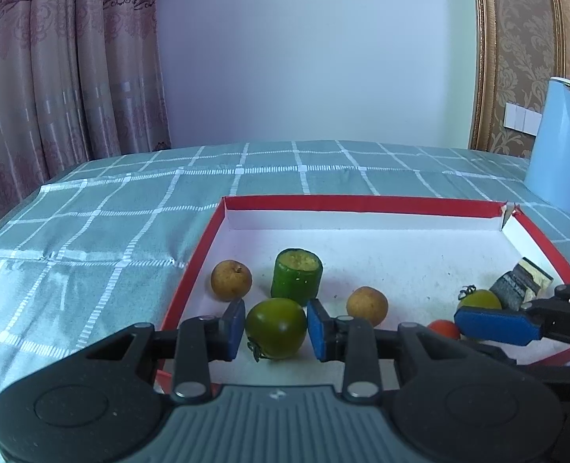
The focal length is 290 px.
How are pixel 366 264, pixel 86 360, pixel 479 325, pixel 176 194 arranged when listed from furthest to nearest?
pixel 176 194 → pixel 366 264 → pixel 479 325 → pixel 86 360

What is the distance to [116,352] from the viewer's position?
3.02 inches

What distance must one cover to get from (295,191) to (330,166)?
100mm

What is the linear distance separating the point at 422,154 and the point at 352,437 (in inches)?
22.18

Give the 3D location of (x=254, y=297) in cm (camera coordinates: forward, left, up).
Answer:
(20.2, 2.1, -4.6)

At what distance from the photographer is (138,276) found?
0.718ft

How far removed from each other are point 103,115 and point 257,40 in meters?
0.598

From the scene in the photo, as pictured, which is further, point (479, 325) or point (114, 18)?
point (114, 18)

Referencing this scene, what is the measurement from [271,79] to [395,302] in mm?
998

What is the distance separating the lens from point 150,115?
3.554 feet

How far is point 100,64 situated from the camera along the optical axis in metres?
0.680

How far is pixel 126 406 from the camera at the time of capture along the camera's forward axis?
4.9cm

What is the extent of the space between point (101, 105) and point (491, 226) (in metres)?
1.010

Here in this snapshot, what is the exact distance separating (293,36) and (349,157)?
2.303 feet

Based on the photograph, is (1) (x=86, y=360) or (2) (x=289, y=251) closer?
(1) (x=86, y=360)

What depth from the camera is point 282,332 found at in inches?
5.34

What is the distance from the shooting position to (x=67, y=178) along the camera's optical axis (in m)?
0.445

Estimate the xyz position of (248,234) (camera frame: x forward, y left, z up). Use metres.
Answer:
(0.269, 0.034, -0.002)

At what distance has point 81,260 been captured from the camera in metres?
0.236

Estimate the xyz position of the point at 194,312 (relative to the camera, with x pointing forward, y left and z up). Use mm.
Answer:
(181, 59, -53)

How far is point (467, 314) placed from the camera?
0.139 m

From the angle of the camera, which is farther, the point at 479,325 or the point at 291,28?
the point at 291,28

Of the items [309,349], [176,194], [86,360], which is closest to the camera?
[86,360]
